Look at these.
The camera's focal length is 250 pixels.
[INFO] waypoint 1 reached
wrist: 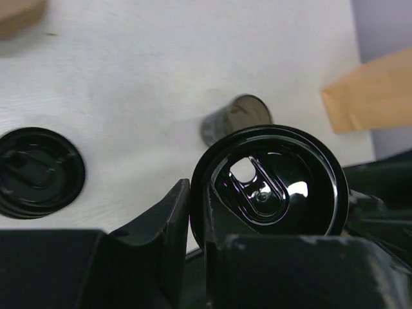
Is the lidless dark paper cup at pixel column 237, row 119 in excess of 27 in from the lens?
no
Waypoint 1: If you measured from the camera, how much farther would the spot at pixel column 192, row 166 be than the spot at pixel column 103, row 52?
2.6 in
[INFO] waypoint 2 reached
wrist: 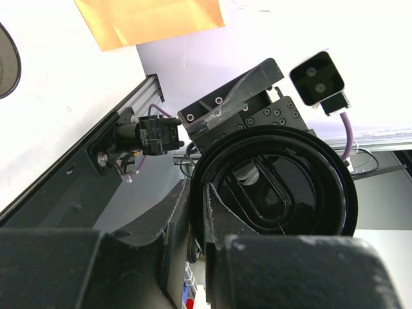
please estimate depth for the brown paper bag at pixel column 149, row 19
19.0 in
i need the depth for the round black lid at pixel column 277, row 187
5.7 in
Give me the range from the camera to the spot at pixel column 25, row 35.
14.5 in
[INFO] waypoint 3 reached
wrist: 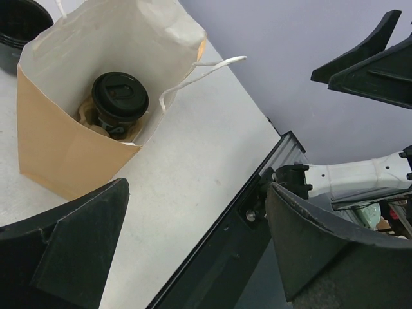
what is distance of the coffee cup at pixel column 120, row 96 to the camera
15.5 in
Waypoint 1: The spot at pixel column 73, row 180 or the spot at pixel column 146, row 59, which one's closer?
the spot at pixel column 73, row 180
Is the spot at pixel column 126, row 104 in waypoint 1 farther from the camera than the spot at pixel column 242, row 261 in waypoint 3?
no
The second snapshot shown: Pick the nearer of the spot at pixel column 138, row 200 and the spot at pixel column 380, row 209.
the spot at pixel column 138, row 200
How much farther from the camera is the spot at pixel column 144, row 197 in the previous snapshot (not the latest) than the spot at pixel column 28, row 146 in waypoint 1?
17.7 in
